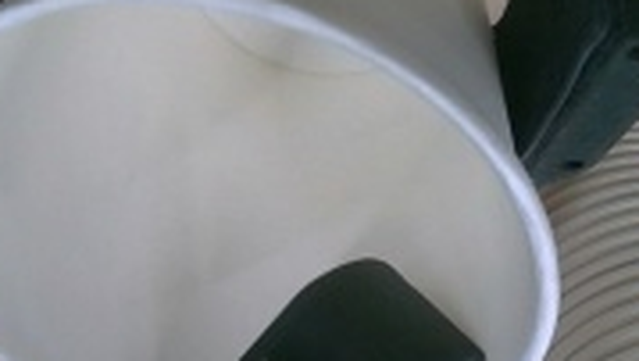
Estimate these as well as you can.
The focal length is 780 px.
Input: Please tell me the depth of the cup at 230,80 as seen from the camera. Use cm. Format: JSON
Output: {"answer_cm": 12}
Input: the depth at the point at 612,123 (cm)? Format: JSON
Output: {"answer_cm": 8}
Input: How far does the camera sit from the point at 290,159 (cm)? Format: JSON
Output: {"answer_cm": 12}
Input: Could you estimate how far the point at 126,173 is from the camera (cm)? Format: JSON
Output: {"answer_cm": 10}
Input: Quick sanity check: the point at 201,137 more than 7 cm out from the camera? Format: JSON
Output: {"answer": true}
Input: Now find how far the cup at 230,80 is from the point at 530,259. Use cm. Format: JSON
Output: {"answer_cm": 7}
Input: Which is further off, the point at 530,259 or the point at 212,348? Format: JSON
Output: {"answer": "point at 212,348"}
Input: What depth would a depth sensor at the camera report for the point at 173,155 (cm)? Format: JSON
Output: {"answer_cm": 11}
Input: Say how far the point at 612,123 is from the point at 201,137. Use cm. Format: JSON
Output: {"answer_cm": 6}
